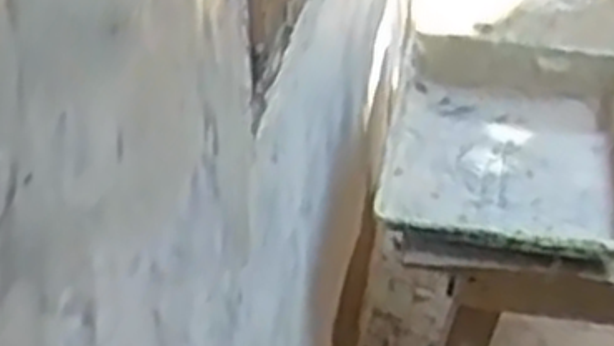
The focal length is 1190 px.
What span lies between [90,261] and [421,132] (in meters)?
0.84

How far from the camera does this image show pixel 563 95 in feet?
4.95

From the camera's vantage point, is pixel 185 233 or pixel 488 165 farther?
pixel 488 165

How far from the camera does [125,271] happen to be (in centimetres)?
67.6

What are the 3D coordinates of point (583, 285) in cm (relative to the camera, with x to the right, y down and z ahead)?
(29.6, 12.1, 126.2)

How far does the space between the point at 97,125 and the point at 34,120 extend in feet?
0.27

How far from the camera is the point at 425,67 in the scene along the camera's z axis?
1.53 metres

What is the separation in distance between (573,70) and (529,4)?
0.27 meters

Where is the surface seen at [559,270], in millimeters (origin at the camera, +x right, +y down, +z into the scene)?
(269, 104, 1252)

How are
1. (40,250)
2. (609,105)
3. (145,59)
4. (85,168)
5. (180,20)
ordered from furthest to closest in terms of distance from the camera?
1. (609,105)
2. (180,20)
3. (145,59)
4. (85,168)
5. (40,250)

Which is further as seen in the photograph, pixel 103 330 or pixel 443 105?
pixel 443 105

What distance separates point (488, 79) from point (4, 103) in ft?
3.60

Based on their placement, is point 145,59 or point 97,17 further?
point 145,59

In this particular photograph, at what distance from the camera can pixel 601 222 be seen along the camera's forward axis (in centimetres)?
127.1

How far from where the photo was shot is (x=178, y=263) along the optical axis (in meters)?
0.78

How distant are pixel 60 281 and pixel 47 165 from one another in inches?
2.45

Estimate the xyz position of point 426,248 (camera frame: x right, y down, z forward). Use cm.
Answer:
(12.7, 8.1, 126.0)

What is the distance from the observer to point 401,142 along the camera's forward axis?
1387mm

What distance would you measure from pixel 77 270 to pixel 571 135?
978 millimetres

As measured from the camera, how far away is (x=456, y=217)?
1.28 m

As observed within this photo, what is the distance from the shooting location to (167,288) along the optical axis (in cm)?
76.2

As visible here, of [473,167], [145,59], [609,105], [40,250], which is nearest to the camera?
[40,250]

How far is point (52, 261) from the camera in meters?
0.55
